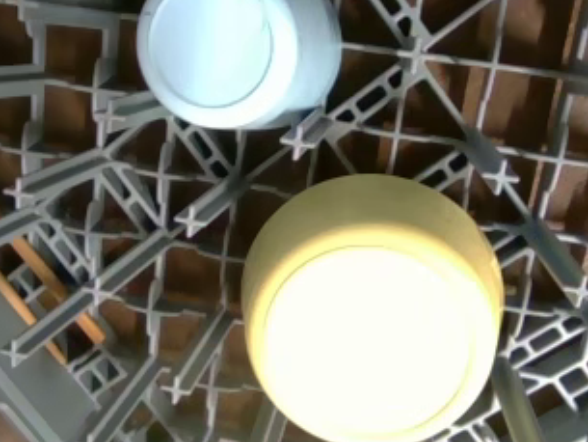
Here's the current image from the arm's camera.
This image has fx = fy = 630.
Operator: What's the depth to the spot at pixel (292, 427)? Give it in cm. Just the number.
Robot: 36.2
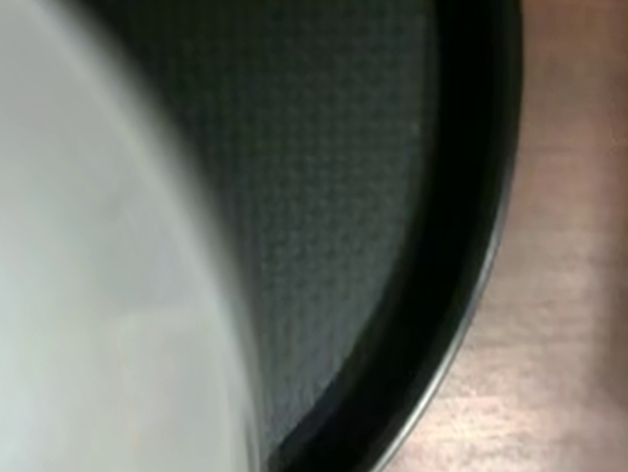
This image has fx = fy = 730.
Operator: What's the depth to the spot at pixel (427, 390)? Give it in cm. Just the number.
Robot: 22.8
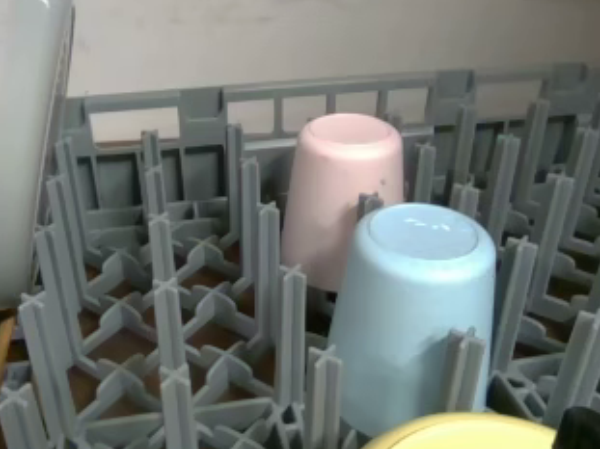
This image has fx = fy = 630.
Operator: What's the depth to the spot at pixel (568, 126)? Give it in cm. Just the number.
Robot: 51.7
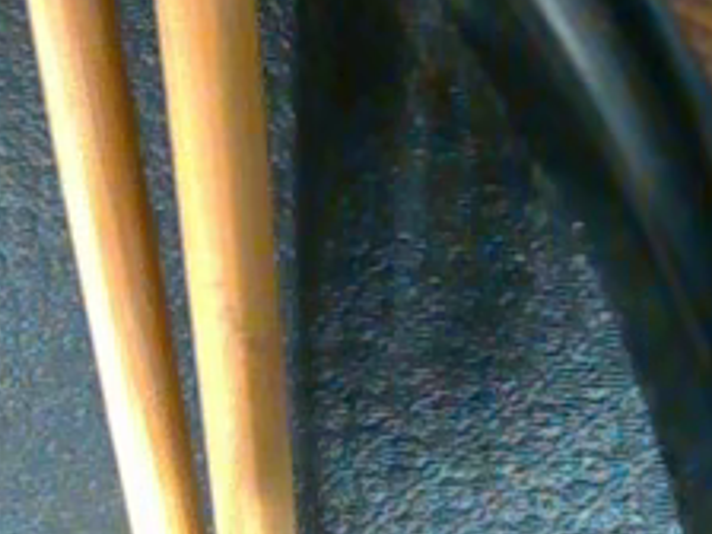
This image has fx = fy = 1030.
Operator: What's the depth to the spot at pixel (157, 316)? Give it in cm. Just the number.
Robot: 11.1
